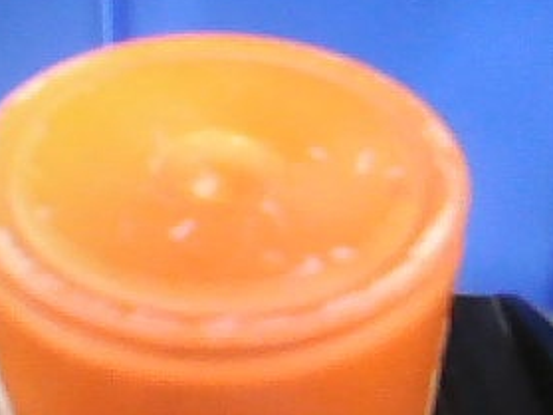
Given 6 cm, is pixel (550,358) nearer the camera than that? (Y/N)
N
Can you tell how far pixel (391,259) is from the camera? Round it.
Looks like 7 cm.
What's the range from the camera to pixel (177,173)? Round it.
Pixel (177,173) sits about 8 cm away.
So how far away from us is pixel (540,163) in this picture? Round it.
I'd say 27 cm.
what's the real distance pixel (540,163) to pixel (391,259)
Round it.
I'd say 20 cm.
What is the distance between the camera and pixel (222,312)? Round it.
Estimated at 7 cm.
